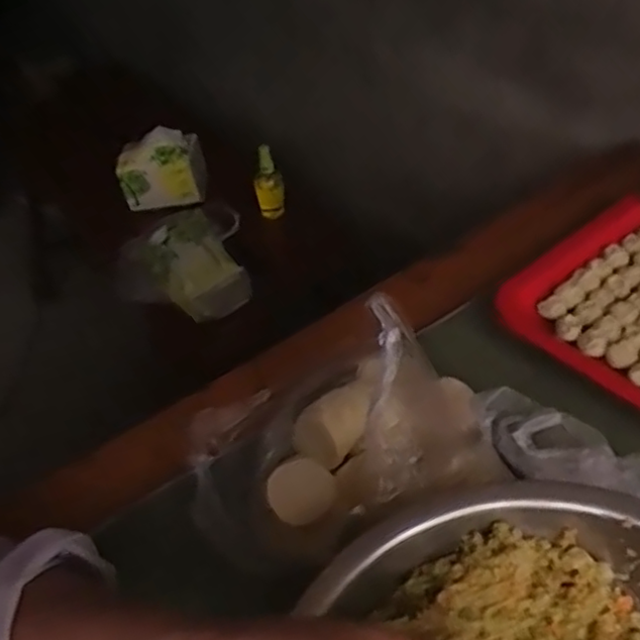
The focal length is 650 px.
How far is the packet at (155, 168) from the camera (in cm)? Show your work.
Opposite edges: (115, 170), (207, 171)
Actual size: about 15.5 cm
Size in pixels = sqrt((207 - 115)^2 + (171 - 170)^2) = 92 px
Depth = focal length * actual size / size in pixels = 650 * 15.5 / 92 = 109.5 cm
